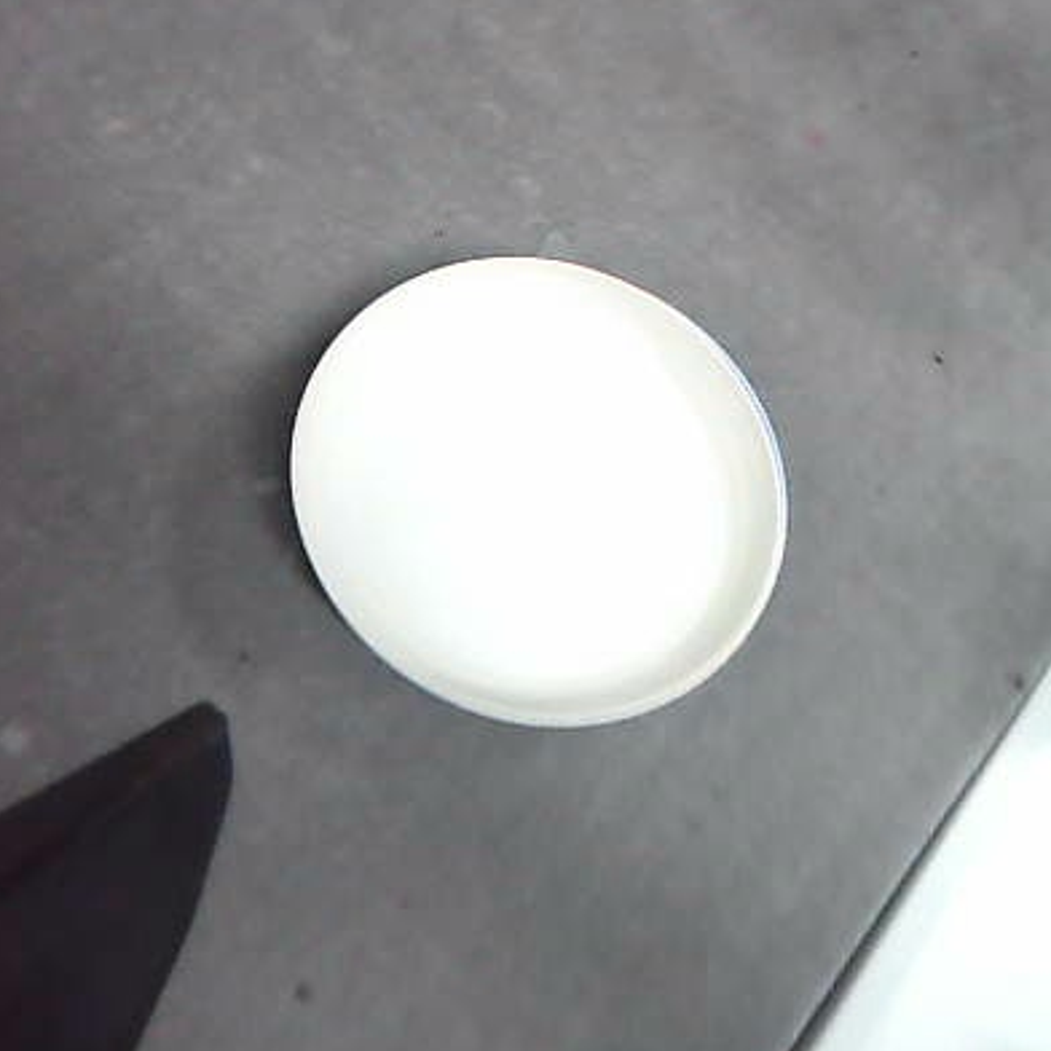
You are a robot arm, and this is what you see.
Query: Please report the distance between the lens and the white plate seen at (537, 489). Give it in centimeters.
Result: 51.2
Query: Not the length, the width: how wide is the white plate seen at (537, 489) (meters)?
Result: 0.205
